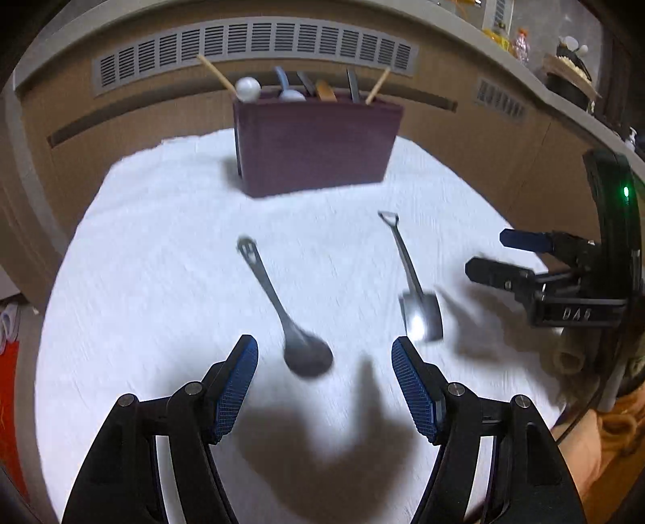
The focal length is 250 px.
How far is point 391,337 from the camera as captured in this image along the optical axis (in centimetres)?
16.3

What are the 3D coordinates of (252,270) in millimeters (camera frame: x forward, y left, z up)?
(187, 55, 1)

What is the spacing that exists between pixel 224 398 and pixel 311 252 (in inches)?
5.85

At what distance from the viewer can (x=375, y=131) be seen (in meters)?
0.239

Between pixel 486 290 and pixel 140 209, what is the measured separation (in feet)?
1.239

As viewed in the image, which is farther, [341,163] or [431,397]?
[341,163]

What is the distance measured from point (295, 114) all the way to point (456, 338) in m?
0.235

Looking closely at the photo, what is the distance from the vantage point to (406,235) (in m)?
0.239

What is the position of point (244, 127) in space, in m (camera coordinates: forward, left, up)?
(0.189, 0.071, 0.131)

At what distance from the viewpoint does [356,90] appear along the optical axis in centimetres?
25.7

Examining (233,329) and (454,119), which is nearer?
(233,329)

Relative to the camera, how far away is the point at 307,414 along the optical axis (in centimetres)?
12.4

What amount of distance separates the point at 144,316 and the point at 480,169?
2.757 feet

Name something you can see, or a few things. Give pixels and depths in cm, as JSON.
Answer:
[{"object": "shovel-shaped spoon", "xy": [411, 282], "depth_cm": 19.8}, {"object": "dark spoon", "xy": [308, 353], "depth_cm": 14.9}, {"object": "dark red holder", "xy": [319, 145], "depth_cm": 22.9}, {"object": "white cloth", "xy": [161, 242], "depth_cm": 19.3}]

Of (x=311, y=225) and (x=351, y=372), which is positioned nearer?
(x=351, y=372)

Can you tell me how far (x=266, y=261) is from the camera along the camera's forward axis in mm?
194

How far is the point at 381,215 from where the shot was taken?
0.839 feet

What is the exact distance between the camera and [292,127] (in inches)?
7.95
